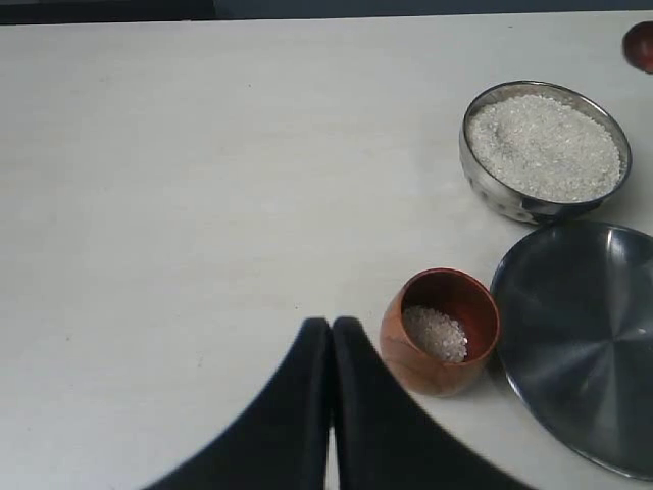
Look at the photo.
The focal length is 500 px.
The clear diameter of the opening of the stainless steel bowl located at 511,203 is 5.3 inches.
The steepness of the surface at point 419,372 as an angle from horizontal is 84 degrees.
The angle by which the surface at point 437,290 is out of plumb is 1 degree.
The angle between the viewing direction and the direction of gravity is 31 degrees.
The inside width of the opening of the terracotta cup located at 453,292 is 2.5 inches.
